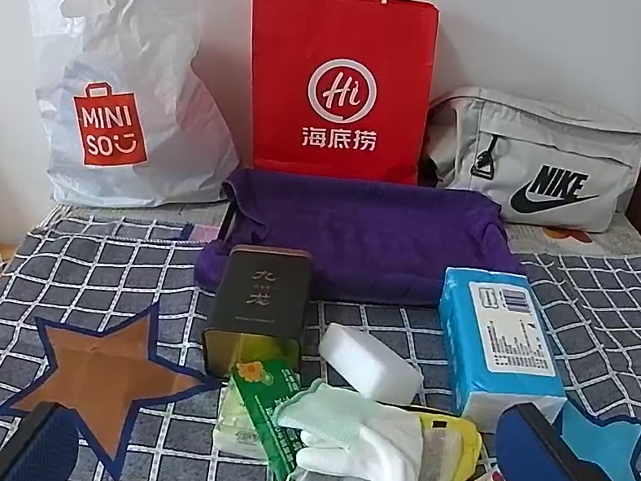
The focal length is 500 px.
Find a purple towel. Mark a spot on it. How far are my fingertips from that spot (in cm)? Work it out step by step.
Where the fingertips would meet: at (287, 395), depth ≈ 13.1 cm
Purple towel: at (362, 237), depth ≈ 60.2 cm
Ahead = object depth - fingertip depth = 60.2 - 13.1 = 47.1 cm
Right of the fingertips ≈ 8.9 cm
Down from the fingertips ≈ -6.8 cm
Distance = √(ahead² + right² + down²) = √(47.1² + 8.9² + (-6.8)²) = 48.4 cm
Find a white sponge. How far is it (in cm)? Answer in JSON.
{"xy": [370, 363], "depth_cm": 36.8}
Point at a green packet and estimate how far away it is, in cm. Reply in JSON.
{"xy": [264, 400], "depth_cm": 35.6}
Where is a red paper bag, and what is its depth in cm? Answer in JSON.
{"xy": [346, 82], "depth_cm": 58.8}
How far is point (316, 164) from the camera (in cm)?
65.8
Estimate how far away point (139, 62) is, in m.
0.499
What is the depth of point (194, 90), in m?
0.558
